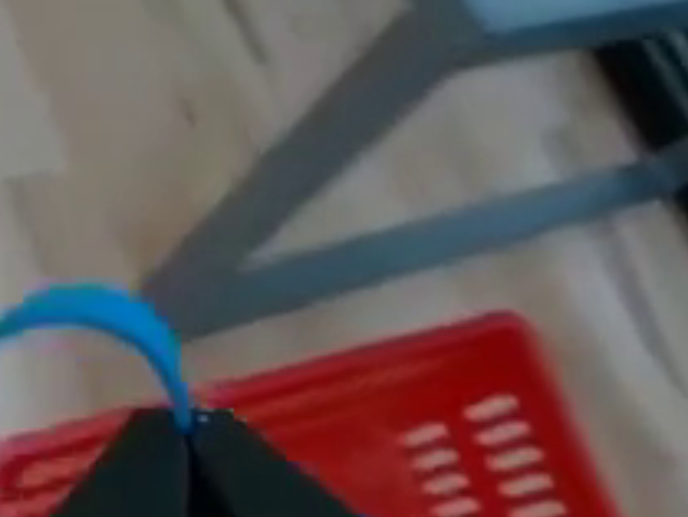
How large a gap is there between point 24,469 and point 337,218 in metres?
0.161

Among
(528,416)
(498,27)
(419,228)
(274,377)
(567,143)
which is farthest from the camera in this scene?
(567,143)

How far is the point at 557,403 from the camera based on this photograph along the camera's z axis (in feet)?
0.939

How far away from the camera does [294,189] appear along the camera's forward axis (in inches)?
8.88

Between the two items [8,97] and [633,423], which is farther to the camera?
[633,423]

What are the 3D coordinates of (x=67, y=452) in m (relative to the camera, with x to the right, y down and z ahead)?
(-0.057, 0.041, 0.217)

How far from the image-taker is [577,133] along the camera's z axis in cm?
42.6

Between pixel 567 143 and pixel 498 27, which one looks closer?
pixel 498 27

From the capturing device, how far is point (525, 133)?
412 mm

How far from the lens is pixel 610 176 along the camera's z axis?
16.62 inches

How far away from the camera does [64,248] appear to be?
29.4 centimetres

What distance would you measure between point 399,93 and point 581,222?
222mm

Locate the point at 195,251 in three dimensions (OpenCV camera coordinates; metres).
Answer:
(-0.036, -0.002, 0.260)

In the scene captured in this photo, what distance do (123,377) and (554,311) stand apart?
0.520 ft

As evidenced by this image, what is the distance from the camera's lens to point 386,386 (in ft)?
0.948

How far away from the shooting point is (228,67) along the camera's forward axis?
35.3 centimetres

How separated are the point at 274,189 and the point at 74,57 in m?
0.123
